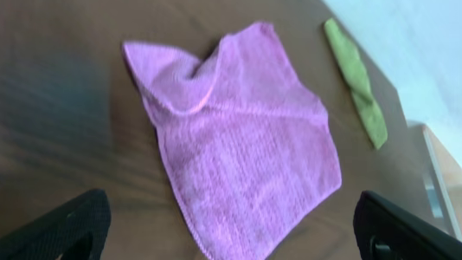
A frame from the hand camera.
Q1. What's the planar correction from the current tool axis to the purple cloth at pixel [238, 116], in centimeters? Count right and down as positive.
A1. (1.0, 7.0)

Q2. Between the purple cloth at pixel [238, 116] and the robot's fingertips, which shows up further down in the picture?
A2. the robot's fingertips

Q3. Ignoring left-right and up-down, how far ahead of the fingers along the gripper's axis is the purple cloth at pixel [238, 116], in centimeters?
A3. 19.2

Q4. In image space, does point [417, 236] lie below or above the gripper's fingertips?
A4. below

